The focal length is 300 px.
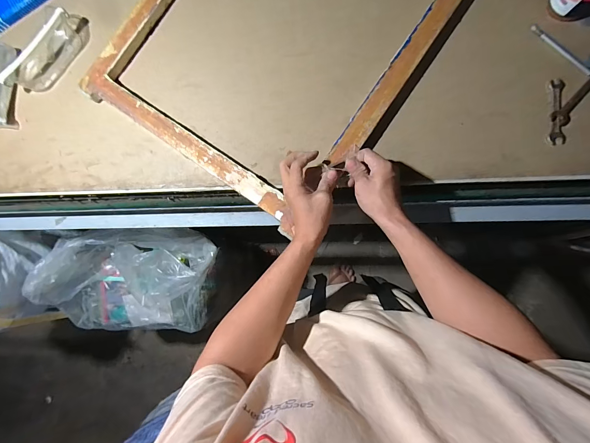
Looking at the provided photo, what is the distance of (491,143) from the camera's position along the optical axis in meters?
0.521

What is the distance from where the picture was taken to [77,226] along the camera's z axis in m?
0.628

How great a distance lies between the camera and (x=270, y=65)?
0.550 m

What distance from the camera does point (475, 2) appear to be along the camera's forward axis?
53.5cm

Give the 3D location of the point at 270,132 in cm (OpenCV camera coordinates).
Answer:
(-4.8, -17.2, 55.7)

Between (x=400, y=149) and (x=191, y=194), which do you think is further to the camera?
(x=191, y=194)

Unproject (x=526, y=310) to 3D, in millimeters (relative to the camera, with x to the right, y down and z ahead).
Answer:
(996, 381, 1371)

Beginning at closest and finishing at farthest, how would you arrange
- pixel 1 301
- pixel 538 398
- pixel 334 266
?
pixel 538 398 < pixel 1 301 < pixel 334 266

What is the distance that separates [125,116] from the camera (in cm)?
55.3

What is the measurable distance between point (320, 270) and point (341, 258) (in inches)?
4.34

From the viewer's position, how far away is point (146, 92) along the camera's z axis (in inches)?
22.62

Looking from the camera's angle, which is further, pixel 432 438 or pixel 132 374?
pixel 132 374

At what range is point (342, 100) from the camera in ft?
1.788

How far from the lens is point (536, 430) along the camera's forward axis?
218 mm

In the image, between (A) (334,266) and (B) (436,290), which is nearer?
(B) (436,290)

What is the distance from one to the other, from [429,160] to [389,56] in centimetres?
20.1

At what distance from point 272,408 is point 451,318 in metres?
0.250

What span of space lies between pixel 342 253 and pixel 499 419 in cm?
114.9

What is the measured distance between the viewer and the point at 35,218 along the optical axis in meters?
0.624

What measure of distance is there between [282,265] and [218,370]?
0.158 meters

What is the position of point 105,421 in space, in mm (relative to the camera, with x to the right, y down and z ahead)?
(-905, 946, 1394)

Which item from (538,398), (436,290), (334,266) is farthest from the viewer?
(334,266)

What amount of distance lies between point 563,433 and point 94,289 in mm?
1011
